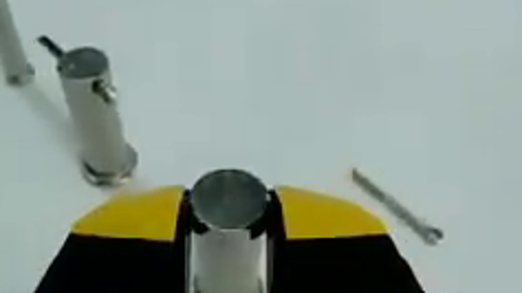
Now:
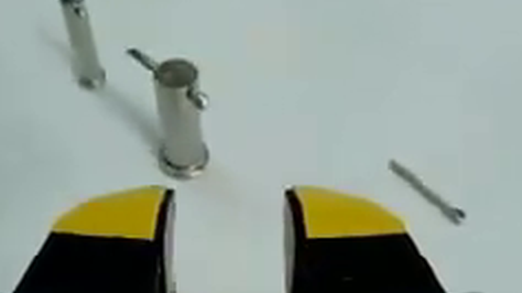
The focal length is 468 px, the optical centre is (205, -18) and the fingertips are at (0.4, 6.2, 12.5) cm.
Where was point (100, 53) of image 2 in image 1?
[24, 47]
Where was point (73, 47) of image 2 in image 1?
out of view
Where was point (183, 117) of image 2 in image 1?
[99, 116]
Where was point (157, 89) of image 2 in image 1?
[63, 80]
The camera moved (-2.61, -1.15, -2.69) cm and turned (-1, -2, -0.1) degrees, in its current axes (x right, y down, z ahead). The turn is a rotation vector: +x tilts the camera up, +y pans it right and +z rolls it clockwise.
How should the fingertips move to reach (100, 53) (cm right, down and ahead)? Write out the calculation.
Match in image 1: (24, 47)
Lens distortion: too large to triangulate
Estimated depth ≈ 29.9 cm
Right of the camera ≈ -6.9 cm
Down from the camera ≈ 4.7 cm
From the fingertips = (right, down, depth) - fingertips = (-6.9, 4.7, 29.9) - (0.4, 6.2, 12.5) = (-7.3, -1.5, 17.4) cm
Would the fingertips close on that exact spot? no
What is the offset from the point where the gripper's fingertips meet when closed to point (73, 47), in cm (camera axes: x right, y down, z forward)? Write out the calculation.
Match in image 1: out of view, so can't triangulate
Estimated depth ≈ 25.7 cm
Right of the camera ≈ -7.5 cm
Down from the camera ≈ 3.7 cm
From the fingertips = (right, down, depth) - fingertips = (-7.5, 3.7, 25.7) - (0.4, 6.2, 12.5) = (-7.9, -2.5, 13.2) cm
Would the fingertips close on that exact spot? no
